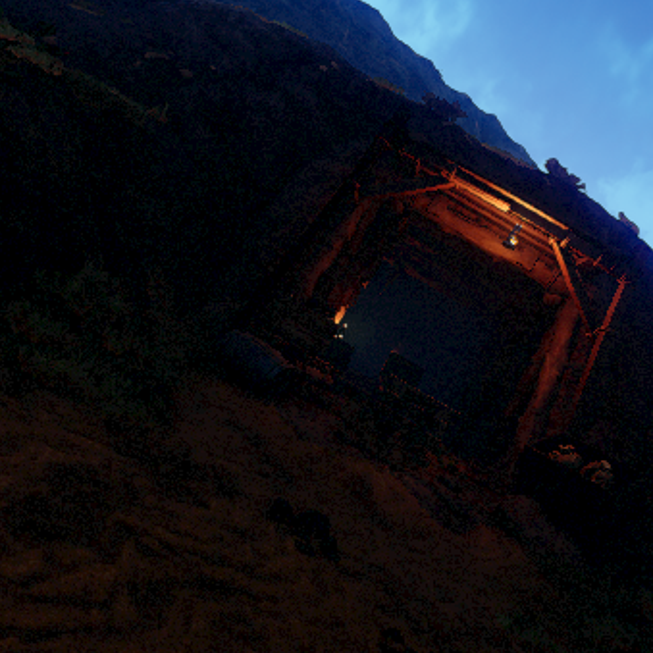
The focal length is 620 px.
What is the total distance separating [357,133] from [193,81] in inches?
141

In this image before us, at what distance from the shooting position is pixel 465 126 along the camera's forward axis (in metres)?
44.2

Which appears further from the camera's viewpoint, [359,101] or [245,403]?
[359,101]

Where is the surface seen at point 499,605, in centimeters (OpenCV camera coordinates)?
(160, 252, 558)

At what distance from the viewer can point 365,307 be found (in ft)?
85.9

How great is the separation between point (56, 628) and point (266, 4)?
39781 millimetres

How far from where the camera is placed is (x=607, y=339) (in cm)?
955

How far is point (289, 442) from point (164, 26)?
40.8ft

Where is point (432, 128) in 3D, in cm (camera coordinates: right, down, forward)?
(279, -520, 1555)

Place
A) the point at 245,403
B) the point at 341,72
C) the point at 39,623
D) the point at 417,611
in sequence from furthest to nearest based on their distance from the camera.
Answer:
the point at 341,72 → the point at 245,403 → the point at 417,611 → the point at 39,623

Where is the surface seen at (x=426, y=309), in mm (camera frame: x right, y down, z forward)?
(4146, -751, 24675)

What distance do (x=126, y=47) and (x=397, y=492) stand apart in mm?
10790

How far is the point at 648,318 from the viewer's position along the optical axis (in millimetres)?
12678

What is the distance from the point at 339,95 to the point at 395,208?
12.5 feet

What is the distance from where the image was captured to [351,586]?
13.8 ft

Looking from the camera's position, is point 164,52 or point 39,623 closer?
point 39,623

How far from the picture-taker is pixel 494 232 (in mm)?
12328

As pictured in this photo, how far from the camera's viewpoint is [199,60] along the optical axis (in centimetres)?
1443

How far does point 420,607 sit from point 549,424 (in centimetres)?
687

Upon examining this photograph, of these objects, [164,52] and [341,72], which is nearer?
[164,52]

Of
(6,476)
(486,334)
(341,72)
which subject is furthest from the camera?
(486,334)

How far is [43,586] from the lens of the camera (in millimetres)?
2656

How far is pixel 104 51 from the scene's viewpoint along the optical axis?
40.9 ft
